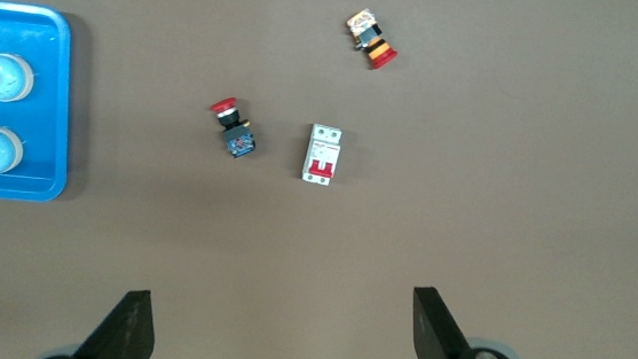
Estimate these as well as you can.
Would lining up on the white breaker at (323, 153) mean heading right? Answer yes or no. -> yes
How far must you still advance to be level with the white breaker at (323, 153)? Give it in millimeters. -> 411mm
